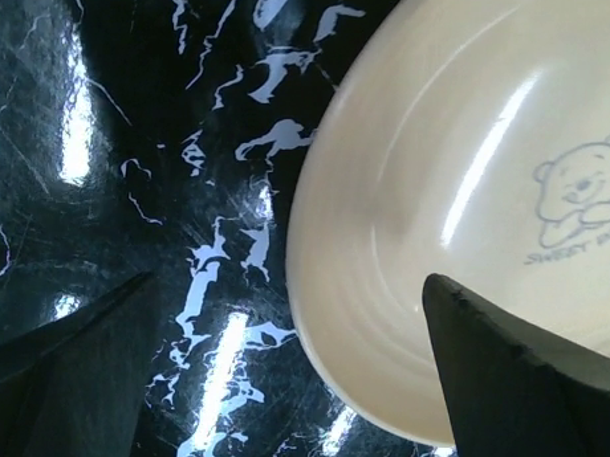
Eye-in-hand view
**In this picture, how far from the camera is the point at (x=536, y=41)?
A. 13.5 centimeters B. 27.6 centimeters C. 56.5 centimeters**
A

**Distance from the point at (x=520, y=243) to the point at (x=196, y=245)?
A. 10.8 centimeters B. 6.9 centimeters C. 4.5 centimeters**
A

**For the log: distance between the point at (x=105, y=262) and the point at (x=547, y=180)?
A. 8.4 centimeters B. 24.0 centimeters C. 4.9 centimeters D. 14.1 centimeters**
D

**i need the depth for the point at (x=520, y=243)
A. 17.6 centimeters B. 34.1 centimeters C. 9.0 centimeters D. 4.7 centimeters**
A

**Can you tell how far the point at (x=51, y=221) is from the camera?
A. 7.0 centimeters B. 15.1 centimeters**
B

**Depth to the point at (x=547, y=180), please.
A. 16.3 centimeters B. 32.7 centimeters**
A

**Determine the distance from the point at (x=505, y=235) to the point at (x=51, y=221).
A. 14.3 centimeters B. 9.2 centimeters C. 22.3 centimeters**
A

